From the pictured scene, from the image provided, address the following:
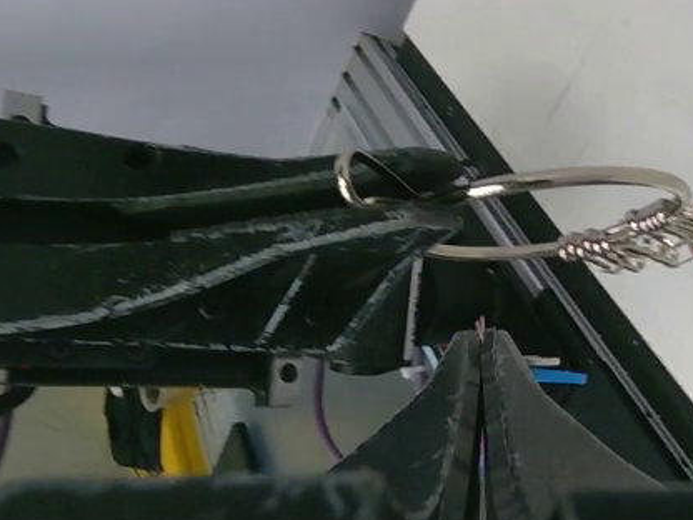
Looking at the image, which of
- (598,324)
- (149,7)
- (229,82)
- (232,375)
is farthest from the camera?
(229,82)

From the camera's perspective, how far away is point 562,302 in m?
0.44

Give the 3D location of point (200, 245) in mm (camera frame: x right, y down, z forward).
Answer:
(-34, -3, 184)

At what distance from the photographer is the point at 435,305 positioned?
490mm

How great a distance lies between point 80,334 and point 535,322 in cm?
32.3

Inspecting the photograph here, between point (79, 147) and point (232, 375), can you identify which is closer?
point (79, 147)

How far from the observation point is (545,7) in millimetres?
462

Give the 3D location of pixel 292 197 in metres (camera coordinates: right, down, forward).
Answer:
(-0.012, -0.015, 0.180)

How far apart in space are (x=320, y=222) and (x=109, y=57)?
51.1cm

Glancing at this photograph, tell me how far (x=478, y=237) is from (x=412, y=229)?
13.74 inches

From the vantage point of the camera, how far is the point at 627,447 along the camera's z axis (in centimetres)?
38.6

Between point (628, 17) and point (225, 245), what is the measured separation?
323 mm

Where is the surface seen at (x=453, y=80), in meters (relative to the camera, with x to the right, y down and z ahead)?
(0.083, -0.137, 0.546)

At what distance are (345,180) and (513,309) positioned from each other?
32.4 centimetres

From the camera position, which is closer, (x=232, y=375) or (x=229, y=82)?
(x=232, y=375)

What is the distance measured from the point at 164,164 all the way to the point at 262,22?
1.562ft

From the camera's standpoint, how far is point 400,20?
2.214 ft

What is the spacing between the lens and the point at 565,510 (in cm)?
3.2

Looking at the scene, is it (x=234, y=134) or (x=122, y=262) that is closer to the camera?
(x=122, y=262)

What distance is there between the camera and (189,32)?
24.67 inches

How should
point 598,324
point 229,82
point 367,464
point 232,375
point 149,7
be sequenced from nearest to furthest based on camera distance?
1. point 367,464
2. point 232,375
3. point 598,324
4. point 149,7
5. point 229,82

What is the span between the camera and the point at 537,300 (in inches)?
18.07

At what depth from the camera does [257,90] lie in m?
0.69
